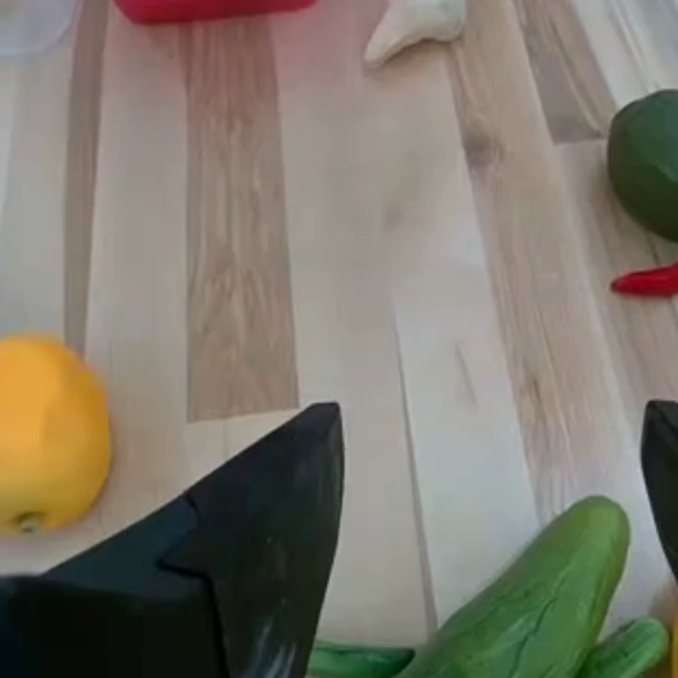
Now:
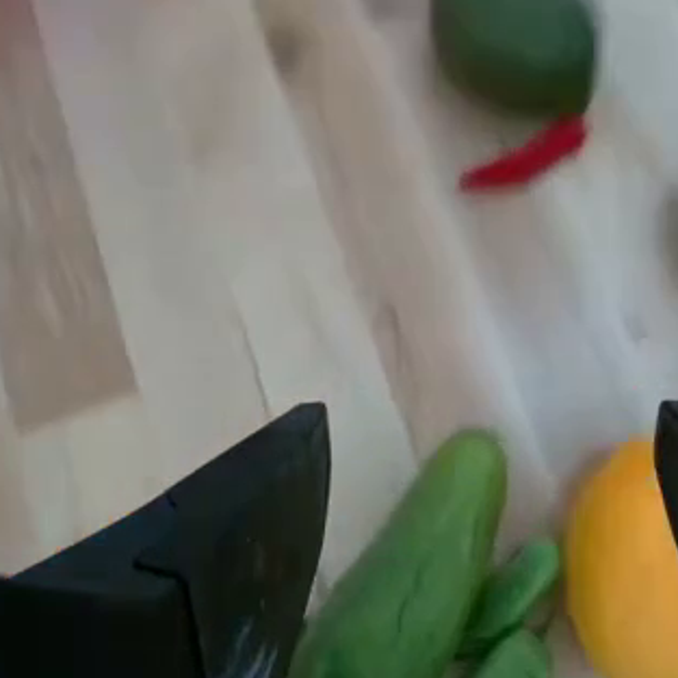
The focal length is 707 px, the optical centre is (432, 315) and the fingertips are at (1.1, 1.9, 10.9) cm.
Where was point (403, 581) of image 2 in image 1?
[523, 620]
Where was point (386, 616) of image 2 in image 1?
[505, 647]
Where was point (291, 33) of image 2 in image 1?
[483, 139]
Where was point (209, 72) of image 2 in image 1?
[409, 157]
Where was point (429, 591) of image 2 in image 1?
[547, 635]
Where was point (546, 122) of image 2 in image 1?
out of view
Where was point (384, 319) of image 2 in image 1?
[528, 387]
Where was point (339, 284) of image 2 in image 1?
[492, 350]
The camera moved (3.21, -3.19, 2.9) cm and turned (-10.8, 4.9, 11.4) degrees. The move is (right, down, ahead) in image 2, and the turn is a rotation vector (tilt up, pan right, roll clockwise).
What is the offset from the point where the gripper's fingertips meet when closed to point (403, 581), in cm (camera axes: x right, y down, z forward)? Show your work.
Same point in image 1: (523, 620)
Lens distortion: small
Without the rotation = (523, 620) rotated by (10.8, -4.9, -11.4) degrees = (501, 455)
Shift in y = 455 - 581 = -126 px
Pixels from centre = 455 - 315 = 140 px
Depth = (focal length * move down - pixels from centre * move ahead) / shift = (707 * (-3.19) - 140 * 2.9) / (-126) = (-2255.33 - 406) / (-126) = -2661.33 / (-126) = 21.1 cm
Right of the camera = (x - centre x) * depth / focal length = (403 - 432) * 21.1 / 707 = -0.9 cm
Down from the camera = (y - centre y) * depth / focal length = (581 - 315) * 21.1 / 707 = 7.9 cm
From the fingertips = (right, down, depth) - fingertips = (-0.9, 7.9, 21.1) - (1.1, 1.9, 10.9) = (-2.0, 6.0, 10.2) cm
Would the fingertips close on that exact spot? no
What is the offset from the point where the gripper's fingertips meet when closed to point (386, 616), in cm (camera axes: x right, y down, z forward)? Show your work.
Same point in image 1: (505, 647)
Lens distortion: small
Without the rotation = (505, 647) rotated by (10.8, -4.9, -11.4) degrees = (489, 481)
Shift in y = 481 - 616 = -135 px
Pixels from centre = 481 - 315 = 166 px
Depth = (focal length * move down - pixels from centre * move ahead) / shift = (707 * (-3.19) - 166 * 2.9) / (-135) = (-2255.33 - 481.4) / (-135) = -2736.73 / (-135) = 20.3 cm
Right of the camera = (x - centre x) * depth / focal length = (386 - 432) * 20.3 / 707 = -1.3 cm
Down from the camera = (y - centre y) * depth / focal length = (616 - 315) * 20.3 / 707 = 8.6 cm
From the fingertips = (right, down, depth) - fingertips = (-1.3, 8.6, 20.3) - (1.1, 1.9, 10.9) = (-2.4, 6.7, 9.4) cm
Would the fingertips close on that exact spot? no
